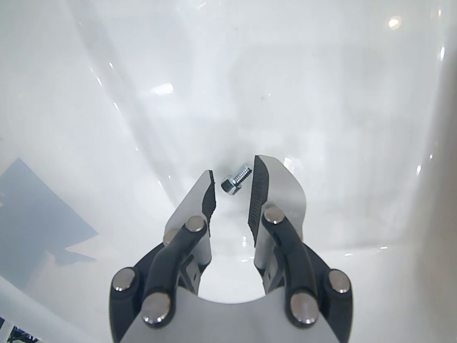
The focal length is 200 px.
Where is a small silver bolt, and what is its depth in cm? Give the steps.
Location: (236, 179)
Edge pixels: (224, 191), (249, 168)
Span in the image = √((249 − 224)² + (191 − 168)²) = 34 px
Actual span ≈ 2.5 cm
Depth = focal length × actual span / span in the image = 200 × 2.5 / 34 = 14.7 cm
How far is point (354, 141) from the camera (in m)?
0.118
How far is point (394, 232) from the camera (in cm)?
15.4
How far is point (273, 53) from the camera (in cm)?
9.8
